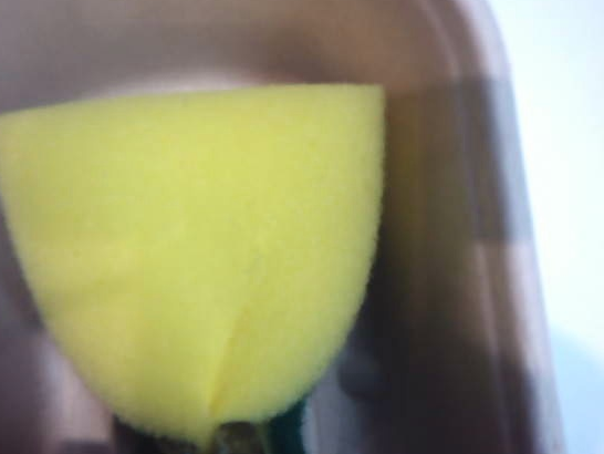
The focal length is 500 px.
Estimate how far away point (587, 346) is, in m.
0.12
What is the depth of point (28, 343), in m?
0.12
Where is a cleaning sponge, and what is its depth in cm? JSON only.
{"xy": [195, 271], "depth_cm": 8.0}
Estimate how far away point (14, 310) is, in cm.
12.5
